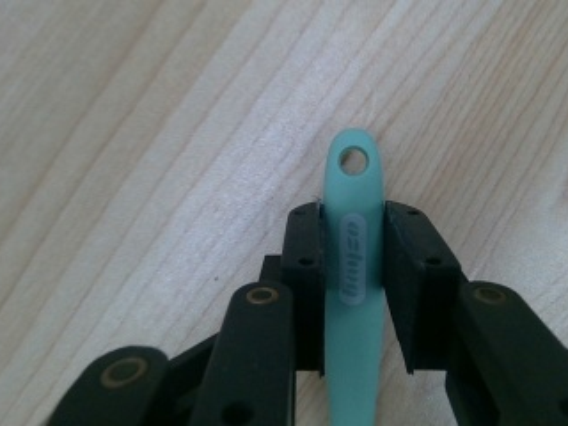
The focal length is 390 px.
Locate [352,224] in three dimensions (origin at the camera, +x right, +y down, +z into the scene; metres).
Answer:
(0.017, 0.003, 0.092)

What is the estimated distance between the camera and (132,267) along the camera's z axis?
122mm

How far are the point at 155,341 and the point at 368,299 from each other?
7.0 centimetres

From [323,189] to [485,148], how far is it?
0.050m

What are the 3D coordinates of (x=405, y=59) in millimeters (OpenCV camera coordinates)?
(36, -45, 110)

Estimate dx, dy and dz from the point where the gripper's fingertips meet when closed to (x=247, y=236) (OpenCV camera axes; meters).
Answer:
(-0.029, 0.000, 0.006)

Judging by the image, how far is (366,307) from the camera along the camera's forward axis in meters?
0.093

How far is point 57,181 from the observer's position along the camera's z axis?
0.124 meters

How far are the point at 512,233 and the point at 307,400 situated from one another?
7.6 centimetres

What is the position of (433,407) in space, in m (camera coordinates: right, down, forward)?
(0.046, 0.060, 0.115)

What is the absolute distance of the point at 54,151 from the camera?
0.123m

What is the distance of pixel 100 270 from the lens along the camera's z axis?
0.406 feet

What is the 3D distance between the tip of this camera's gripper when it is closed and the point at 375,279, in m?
0.022

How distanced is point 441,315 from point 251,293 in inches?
1.44

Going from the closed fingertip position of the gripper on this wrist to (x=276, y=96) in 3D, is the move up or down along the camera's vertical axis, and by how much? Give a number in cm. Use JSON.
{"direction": "up", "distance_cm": 4.2}

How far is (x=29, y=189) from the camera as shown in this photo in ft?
0.409

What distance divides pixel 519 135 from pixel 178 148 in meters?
0.101

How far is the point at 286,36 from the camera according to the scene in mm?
114

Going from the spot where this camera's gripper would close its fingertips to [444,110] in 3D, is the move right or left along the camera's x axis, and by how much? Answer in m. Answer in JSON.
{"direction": "right", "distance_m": 0.029}

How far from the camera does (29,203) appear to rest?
12.5 cm

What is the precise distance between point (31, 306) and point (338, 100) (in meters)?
0.115

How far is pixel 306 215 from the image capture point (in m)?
0.091
